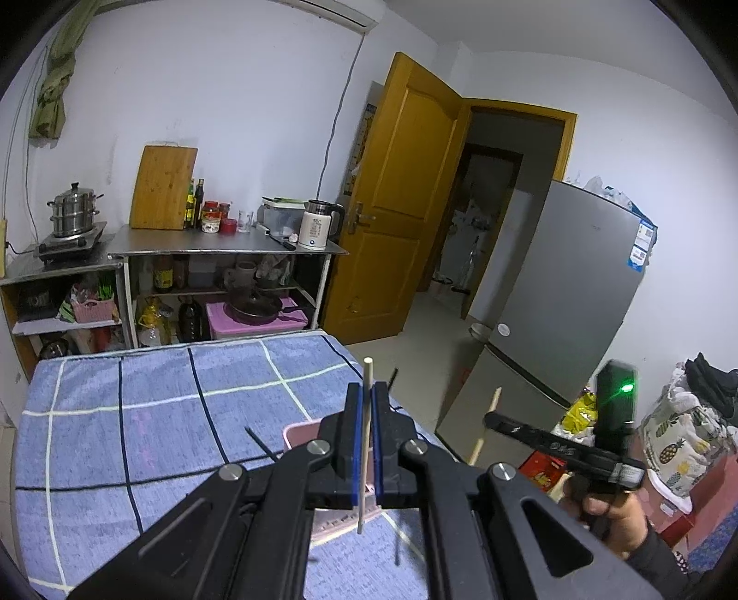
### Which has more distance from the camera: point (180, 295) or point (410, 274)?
Point (410, 274) is more distant.

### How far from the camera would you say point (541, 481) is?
I'd estimate 101.7 centimetres.

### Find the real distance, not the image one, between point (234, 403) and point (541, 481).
That's roughly 139.4 centimetres.

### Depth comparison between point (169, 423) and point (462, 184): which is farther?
Point (462, 184) lies farther out.

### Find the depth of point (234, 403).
Estimated at 44.8 centimetres.

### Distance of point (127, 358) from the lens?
It's 41.9 centimetres away.

